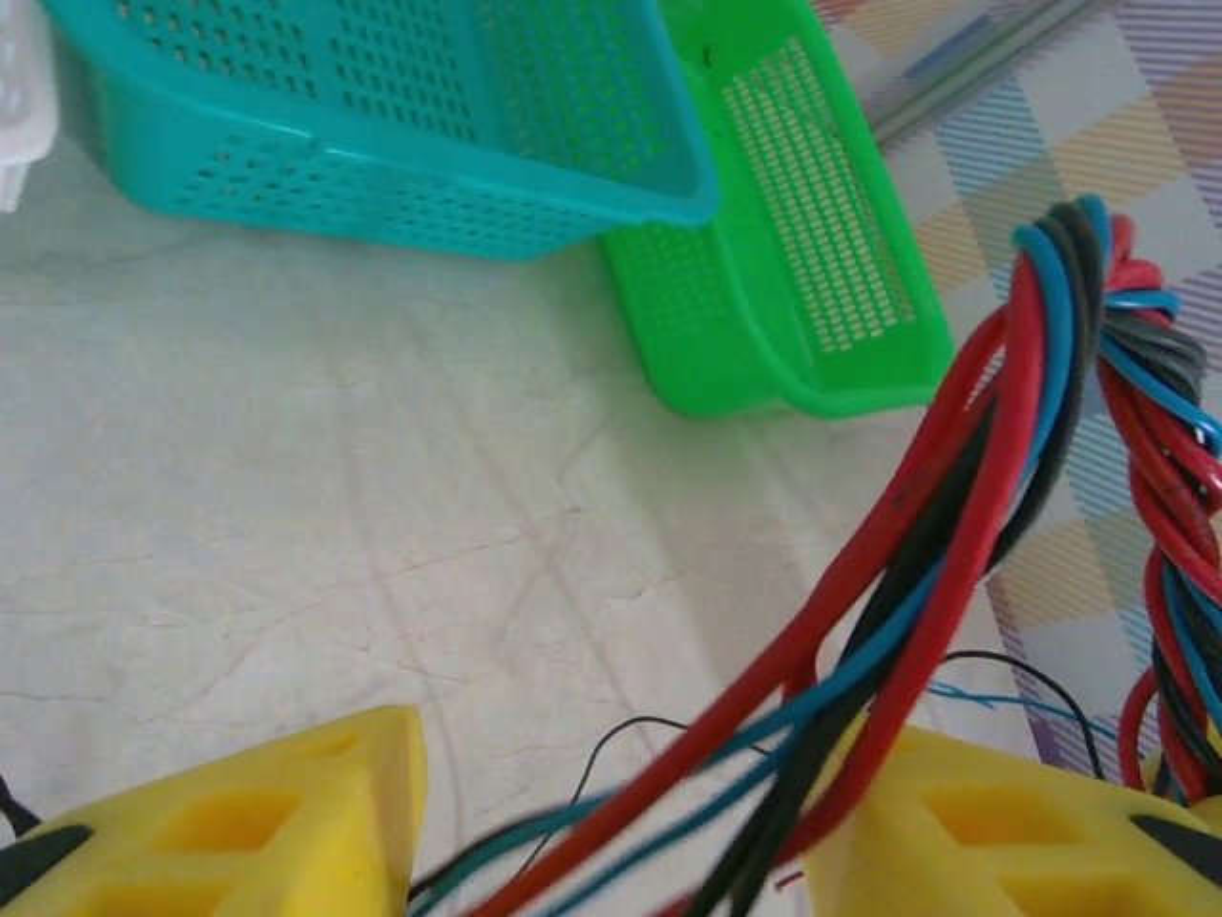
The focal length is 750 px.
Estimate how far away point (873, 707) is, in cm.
6.7
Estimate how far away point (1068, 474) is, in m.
0.705
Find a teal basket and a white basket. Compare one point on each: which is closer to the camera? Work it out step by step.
Teal basket: pixel (499, 128), depth ≈ 41.2 cm
White basket: pixel (31, 86), depth ≈ 18.3 cm
Depths: 18.3 < 41.2
Closer to the camera: white basket
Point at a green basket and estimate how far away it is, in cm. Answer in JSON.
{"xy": [799, 300], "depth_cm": 58.4}
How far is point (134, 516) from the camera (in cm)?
24.2
